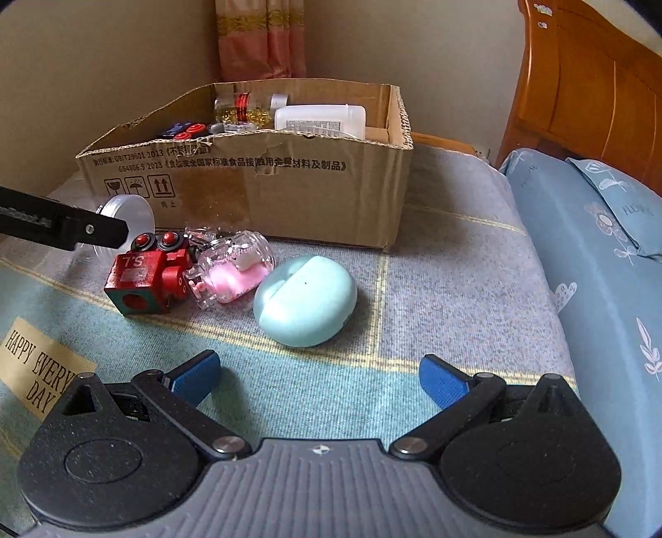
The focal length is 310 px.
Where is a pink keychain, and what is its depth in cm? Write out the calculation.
Pixel: (233, 264)
Endpoints: (189, 287), (270, 246)
Size in pixels = sqrt((270 - 189)^2 + (287 - 246)^2) = 91 px
Actual size ≈ 5.1 cm
Distance = focal length * actual size / size in pixels = 310 * 5.1 / 91 = 17.4 cm
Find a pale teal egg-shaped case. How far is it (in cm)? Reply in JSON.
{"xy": [304, 301], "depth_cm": 15.1}
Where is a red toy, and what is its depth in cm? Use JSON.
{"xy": [145, 277], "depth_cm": 15.2}
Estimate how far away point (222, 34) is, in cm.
56.7
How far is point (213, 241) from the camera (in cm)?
18.8
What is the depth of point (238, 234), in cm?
17.4
